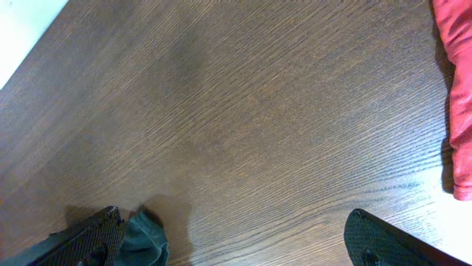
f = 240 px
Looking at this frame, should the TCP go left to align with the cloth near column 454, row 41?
no
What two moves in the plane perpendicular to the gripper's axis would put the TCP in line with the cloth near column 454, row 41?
0.185 m to the right and 0.057 m up
